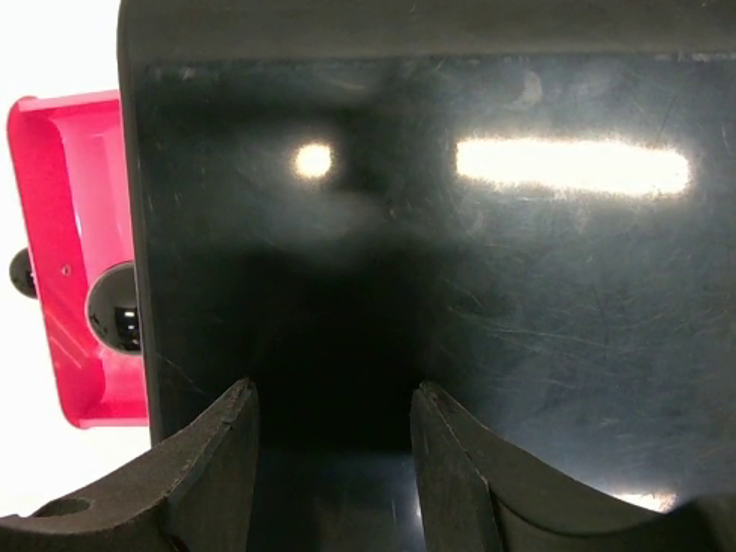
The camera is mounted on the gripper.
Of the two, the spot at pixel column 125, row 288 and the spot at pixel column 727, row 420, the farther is the spot at pixel column 125, row 288.
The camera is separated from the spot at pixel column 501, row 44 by 0.137 metres.
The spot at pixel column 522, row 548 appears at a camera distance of 0.060 metres.
